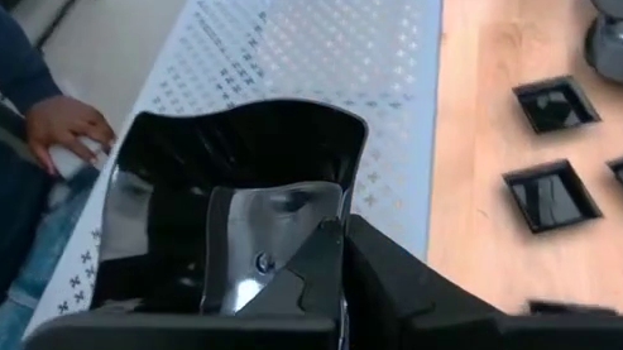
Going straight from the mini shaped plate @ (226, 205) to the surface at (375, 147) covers 14.1 cm.
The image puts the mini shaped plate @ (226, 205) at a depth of 15.3 cm.
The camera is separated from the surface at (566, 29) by 48.1 cm.
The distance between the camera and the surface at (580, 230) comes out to 37.3 cm.
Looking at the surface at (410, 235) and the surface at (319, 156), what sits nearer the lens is the surface at (319, 156).
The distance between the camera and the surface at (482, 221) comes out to 39.1 cm.
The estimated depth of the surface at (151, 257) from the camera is 14.2 cm.
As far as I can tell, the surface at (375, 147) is 26.9 cm from the camera.
